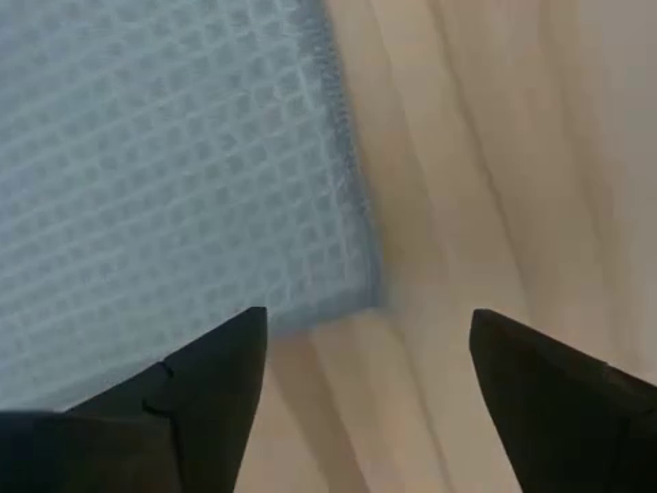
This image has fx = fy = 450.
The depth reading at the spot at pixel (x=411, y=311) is 13.4 cm.
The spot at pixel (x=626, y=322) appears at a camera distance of 12.7 cm.
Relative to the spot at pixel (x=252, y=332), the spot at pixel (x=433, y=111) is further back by 3.0 cm.
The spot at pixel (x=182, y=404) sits 6.1 cm from the camera.
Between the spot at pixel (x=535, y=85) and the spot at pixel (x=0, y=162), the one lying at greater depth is the spot at pixel (x=0, y=162).
